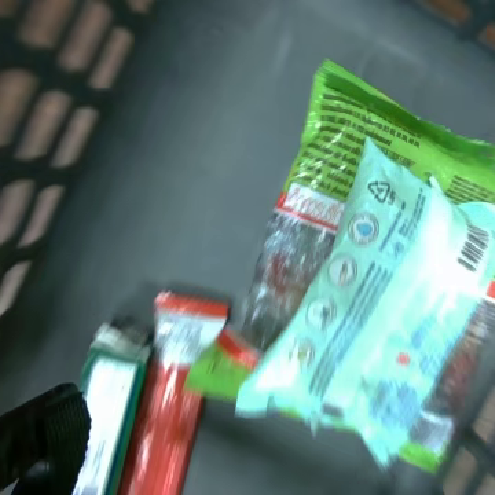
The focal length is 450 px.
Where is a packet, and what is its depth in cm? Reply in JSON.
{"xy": [348, 369], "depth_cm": 19.0}
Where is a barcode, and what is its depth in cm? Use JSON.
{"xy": [477, 238], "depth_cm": 20.5}
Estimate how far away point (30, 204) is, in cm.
18.6
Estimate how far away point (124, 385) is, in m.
0.201
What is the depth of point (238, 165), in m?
0.222
